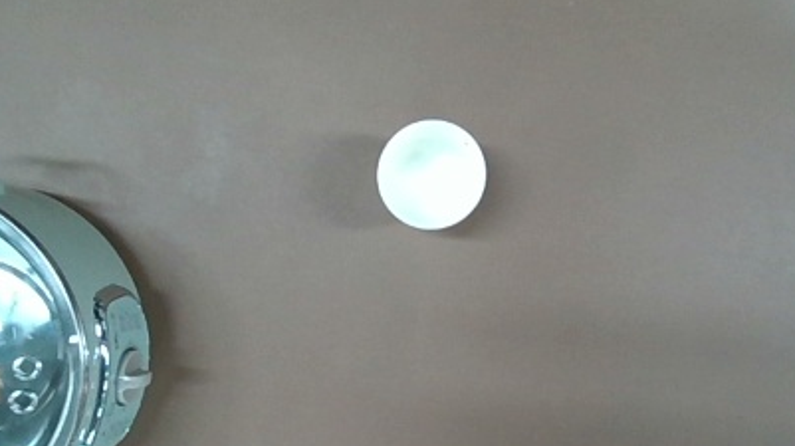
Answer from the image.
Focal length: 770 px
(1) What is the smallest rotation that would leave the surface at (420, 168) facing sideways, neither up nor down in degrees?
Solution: 87°
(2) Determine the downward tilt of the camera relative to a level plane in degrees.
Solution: 88°
